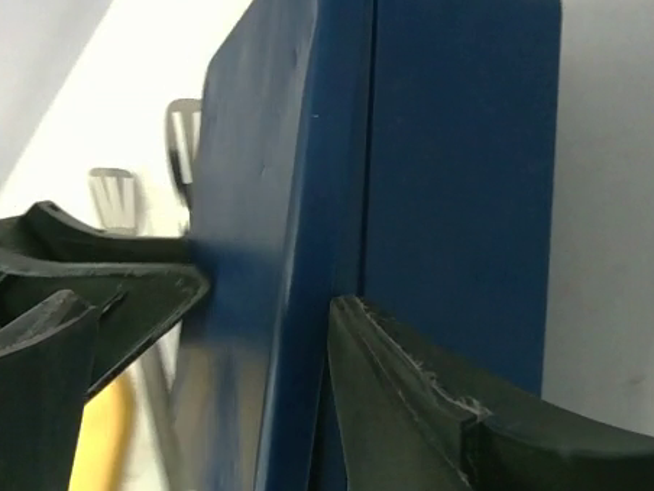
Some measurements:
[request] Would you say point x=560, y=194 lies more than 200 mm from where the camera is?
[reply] Yes
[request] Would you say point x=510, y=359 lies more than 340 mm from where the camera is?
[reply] No
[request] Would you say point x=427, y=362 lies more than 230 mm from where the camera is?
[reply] No
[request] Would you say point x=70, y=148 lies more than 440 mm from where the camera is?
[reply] Yes
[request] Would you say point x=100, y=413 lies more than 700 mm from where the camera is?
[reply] No
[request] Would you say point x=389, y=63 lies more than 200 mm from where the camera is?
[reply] No
